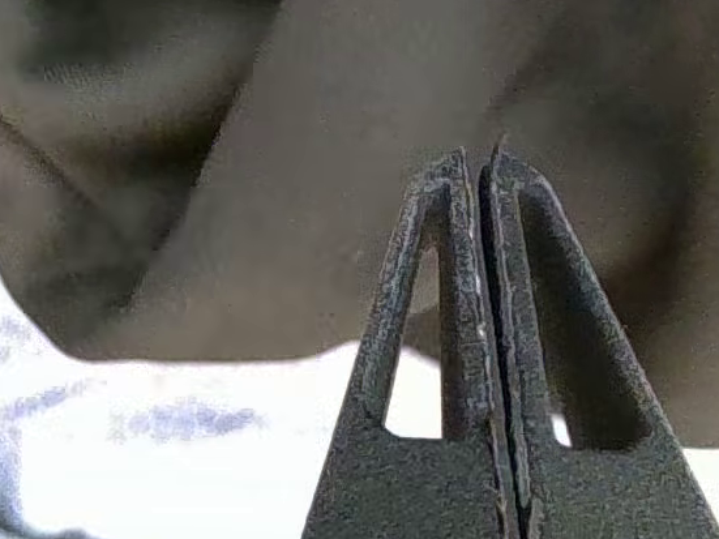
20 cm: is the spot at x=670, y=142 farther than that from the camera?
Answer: Nope
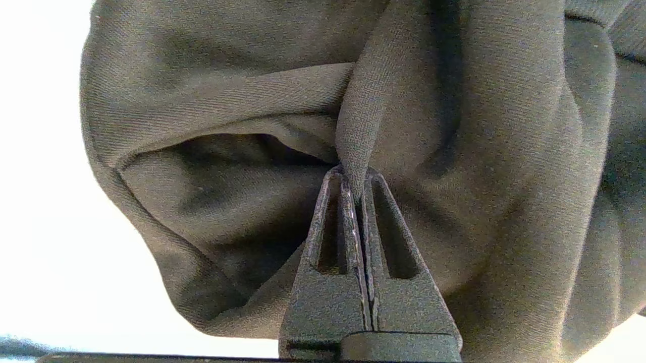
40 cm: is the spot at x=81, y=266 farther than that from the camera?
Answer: Nope
